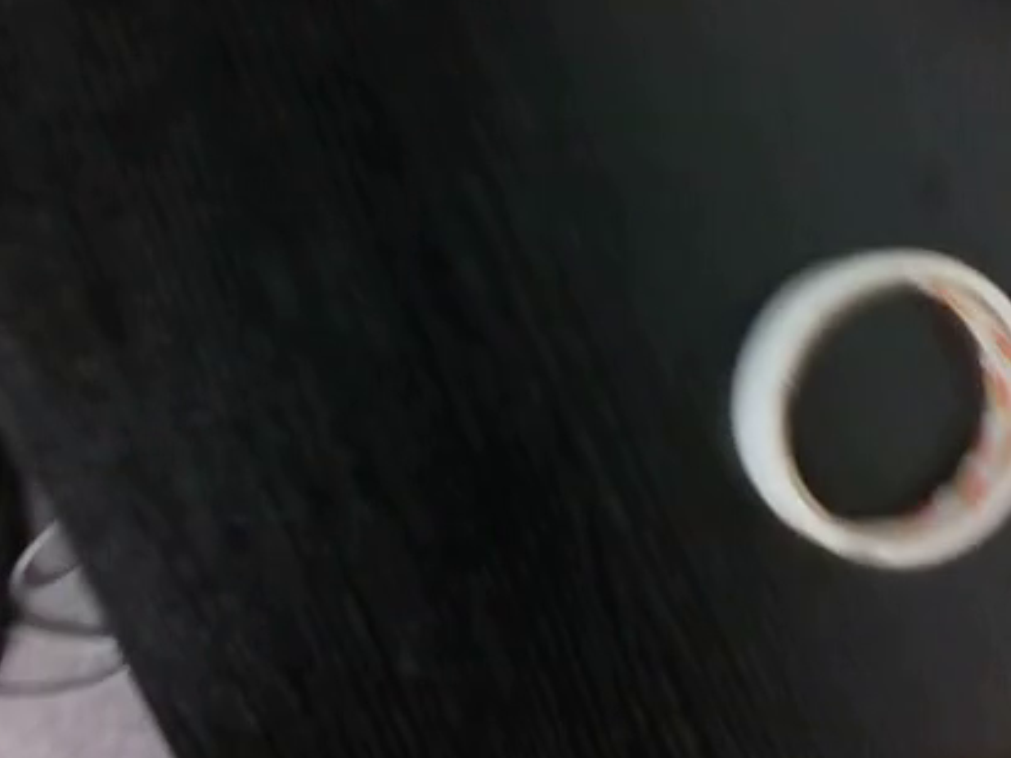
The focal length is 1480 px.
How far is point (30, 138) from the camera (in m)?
0.395
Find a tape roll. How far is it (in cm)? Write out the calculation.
Position in the image: (965, 511)
Endpoints: (890, 251), (890, 567)
Apparent size = 567 - 251 = 316 px
True size ~ 9.8 cm
Depth = focal length * true size / apparent size = 1480 * 9.8 / 316 = 45.9 cm
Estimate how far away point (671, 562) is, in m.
0.457
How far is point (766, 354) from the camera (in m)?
0.442
